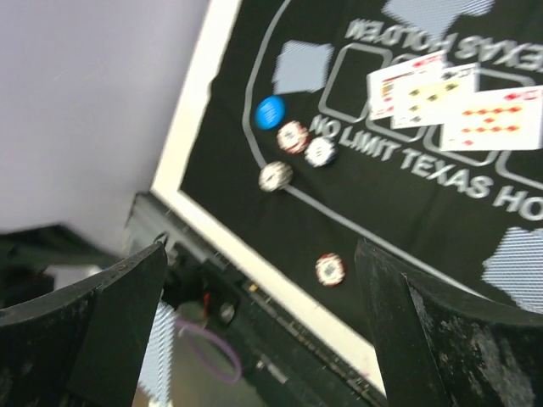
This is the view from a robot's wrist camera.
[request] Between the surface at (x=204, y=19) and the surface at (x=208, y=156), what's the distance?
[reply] About 29.6 centimetres.
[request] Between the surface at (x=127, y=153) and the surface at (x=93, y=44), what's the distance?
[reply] About 22.1 centimetres.
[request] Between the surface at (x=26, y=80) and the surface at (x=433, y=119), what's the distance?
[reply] About 61.5 centimetres.
